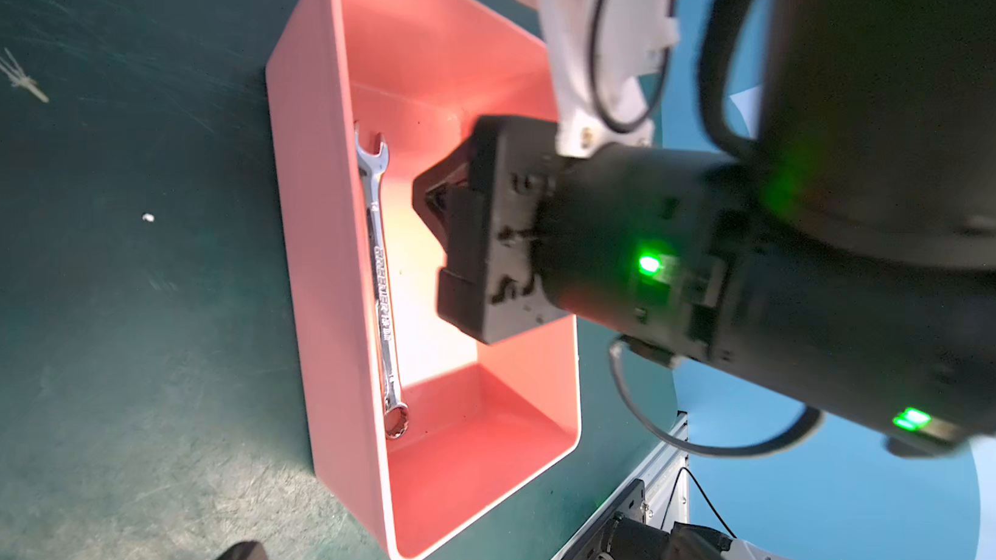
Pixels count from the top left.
Question: For alignment with the wrench at (373, 163), would you move the gripper left or right?
[A] left
[B] right
Answer: [A]

Question: For alignment with the salmon-pink storage box at (398, 57), would you move the gripper left or right?
[A] right
[B] left
Answer: [B]

Question: If the gripper moves 37 centimeters in the direction it points, is it still short of the salmon-pink storage box at (398, 57), or not?
[A] Yes
[B] No
Answer: [B]

Question: Looking down the gripper's axis, how far ahead of the tips is the wrench at (373, 163)?
[A] 18.3 centimeters
[B] 10.0 centimeters
Answer: [A]

